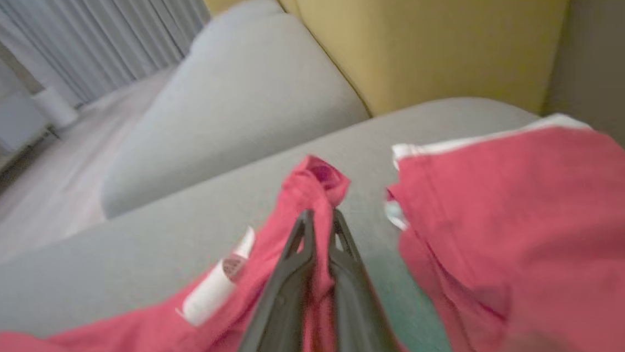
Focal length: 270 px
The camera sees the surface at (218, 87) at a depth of 65.0cm.
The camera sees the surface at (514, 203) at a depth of 14.6cm.
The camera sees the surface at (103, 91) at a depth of 327.0cm.
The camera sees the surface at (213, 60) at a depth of 87.5cm.
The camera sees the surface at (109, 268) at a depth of 26.4cm.
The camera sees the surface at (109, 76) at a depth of 319.6cm.
